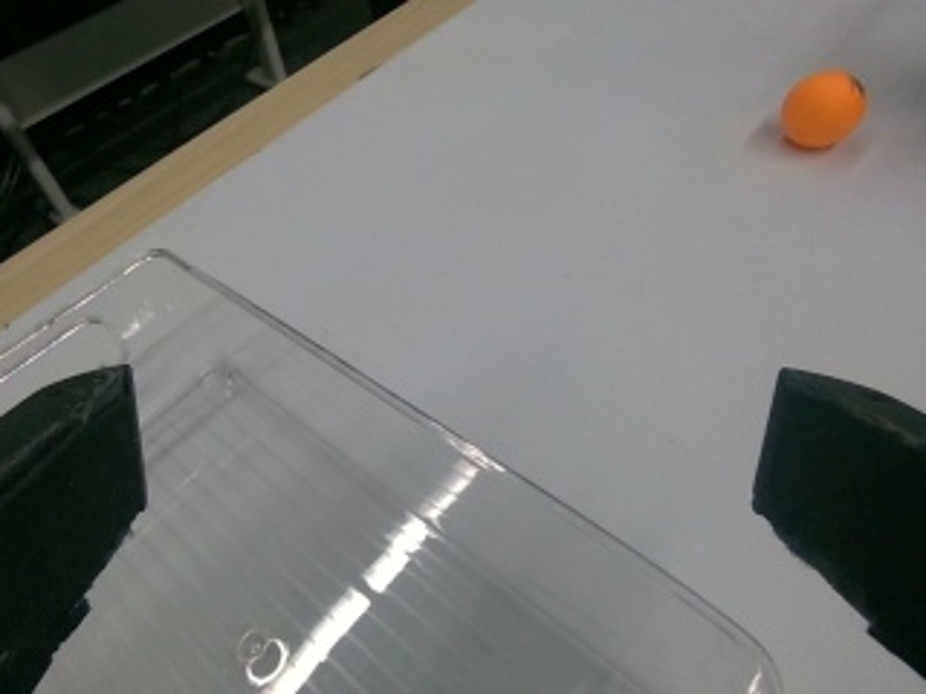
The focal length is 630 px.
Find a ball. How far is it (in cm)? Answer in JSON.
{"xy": [823, 111], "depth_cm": 34.0}
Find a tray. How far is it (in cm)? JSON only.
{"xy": [360, 507], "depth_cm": 26.3}
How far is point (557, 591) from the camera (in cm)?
23.0
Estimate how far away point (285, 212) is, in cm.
41.0
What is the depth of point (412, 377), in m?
0.306
